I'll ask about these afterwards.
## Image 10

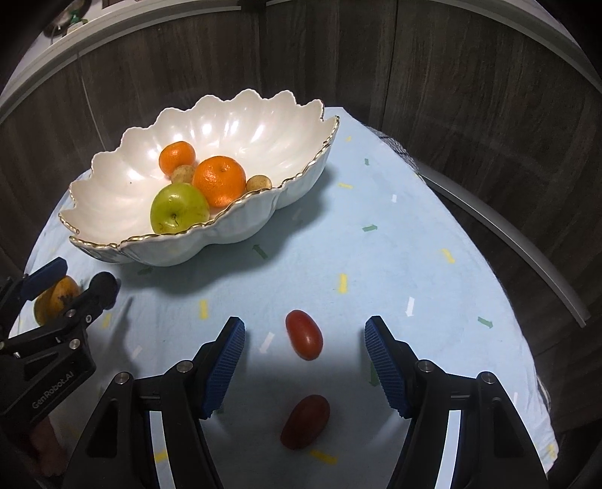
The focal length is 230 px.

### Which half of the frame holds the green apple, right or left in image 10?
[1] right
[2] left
[2]

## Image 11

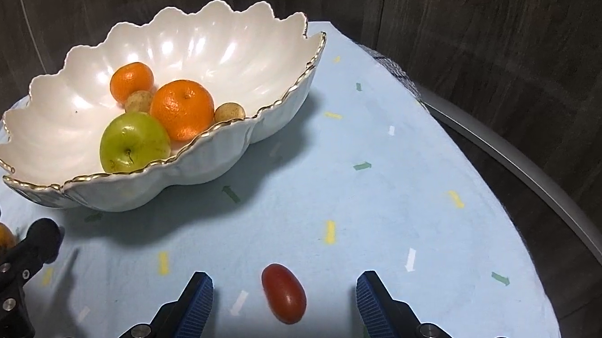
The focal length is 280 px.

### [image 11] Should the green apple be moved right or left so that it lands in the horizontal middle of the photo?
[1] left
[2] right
[2]

